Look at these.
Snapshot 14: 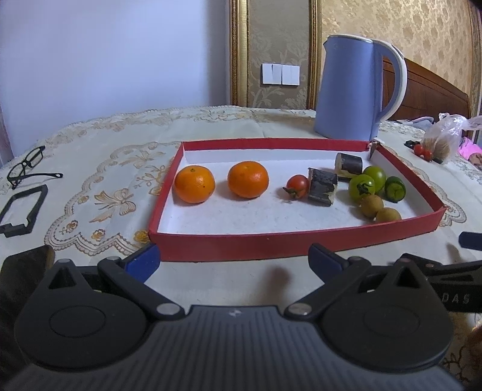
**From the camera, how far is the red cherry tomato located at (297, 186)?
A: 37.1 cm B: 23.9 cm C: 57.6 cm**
B: 23.9 cm

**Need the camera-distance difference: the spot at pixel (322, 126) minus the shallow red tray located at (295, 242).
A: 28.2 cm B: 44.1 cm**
A: 28.2 cm

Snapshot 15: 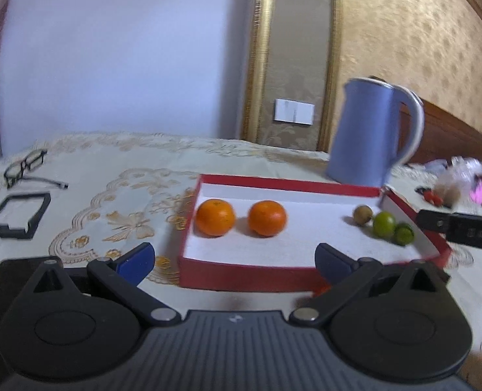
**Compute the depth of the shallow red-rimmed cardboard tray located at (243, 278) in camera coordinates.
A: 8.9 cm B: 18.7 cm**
B: 18.7 cm

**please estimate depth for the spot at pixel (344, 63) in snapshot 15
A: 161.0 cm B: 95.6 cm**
B: 95.6 cm

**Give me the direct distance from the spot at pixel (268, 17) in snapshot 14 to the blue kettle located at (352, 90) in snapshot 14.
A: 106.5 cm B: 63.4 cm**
B: 63.4 cm

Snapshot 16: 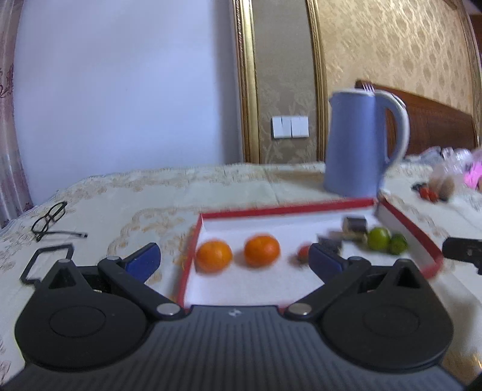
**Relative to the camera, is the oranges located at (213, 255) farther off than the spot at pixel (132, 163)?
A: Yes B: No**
B: No

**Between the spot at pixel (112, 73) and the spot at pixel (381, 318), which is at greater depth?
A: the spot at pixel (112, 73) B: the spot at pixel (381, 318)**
A: the spot at pixel (112, 73)

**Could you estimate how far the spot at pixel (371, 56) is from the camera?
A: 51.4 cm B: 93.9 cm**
B: 93.9 cm

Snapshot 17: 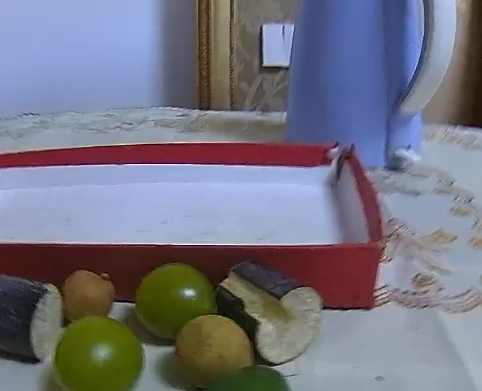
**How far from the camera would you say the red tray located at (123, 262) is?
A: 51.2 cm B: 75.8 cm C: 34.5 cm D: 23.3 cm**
D: 23.3 cm

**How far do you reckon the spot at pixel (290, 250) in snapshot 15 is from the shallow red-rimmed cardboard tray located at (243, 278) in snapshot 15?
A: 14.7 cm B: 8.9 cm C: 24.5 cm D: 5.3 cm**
B: 8.9 cm

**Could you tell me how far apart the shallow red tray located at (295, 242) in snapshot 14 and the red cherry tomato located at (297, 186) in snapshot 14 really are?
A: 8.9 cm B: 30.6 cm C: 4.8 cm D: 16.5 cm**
A: 8.9 cm

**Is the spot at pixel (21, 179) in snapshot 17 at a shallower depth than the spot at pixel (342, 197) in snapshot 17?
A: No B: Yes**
A: No

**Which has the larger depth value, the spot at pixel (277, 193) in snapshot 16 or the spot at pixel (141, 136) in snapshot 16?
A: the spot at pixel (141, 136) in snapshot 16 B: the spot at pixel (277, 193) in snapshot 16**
A: the spot at pixel (141, 136) in snapshot 16

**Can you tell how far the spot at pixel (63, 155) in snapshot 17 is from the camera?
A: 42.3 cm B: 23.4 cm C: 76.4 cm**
A: 42.3 cm

